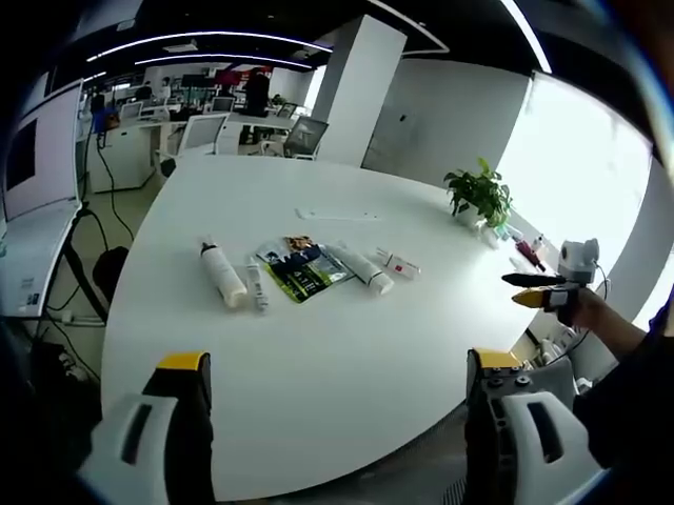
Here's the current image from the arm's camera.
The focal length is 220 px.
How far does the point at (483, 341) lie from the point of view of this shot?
418mm

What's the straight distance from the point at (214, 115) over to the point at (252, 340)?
1720mm

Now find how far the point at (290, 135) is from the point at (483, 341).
2437mm

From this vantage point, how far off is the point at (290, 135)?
2130mm

